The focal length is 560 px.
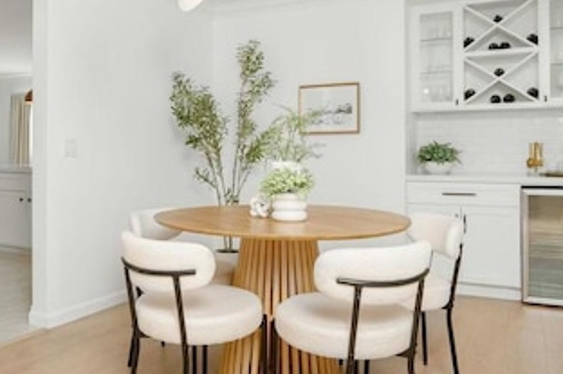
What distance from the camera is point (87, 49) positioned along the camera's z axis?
3.77 metres

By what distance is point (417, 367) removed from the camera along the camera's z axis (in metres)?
3.18

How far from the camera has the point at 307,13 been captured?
16.4ft

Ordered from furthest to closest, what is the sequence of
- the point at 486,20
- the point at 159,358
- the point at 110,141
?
the point at 486,20, the point at 110,141, the point at 159,358

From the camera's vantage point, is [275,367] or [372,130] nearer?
[275,367]

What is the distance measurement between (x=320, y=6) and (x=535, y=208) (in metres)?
2.36

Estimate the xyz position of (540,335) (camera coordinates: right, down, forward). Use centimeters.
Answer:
(157, 90, 379)

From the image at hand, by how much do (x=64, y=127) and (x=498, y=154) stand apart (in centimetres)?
362

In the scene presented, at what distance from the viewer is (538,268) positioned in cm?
451

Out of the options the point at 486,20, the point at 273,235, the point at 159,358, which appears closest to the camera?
the point at 273,235

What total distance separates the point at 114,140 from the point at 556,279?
3.43 metres

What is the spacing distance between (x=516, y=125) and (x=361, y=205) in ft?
4.86

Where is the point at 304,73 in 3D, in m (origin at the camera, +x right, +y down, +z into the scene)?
(0.18, -1.03, 5.05)

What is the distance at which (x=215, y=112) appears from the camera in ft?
16.3

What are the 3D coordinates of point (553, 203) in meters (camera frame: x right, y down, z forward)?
(1.96, 0.10, 4.42)

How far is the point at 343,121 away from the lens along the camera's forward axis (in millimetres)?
4931

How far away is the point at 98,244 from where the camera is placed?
3951 millimetres

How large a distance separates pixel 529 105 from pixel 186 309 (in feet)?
11.5

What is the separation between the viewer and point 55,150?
352 centimetres

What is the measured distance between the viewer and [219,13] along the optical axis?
522cm

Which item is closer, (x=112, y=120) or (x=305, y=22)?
(x=112, y=120)

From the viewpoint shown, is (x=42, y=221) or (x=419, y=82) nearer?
(x=42, y=221)

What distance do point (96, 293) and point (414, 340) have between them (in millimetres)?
2516
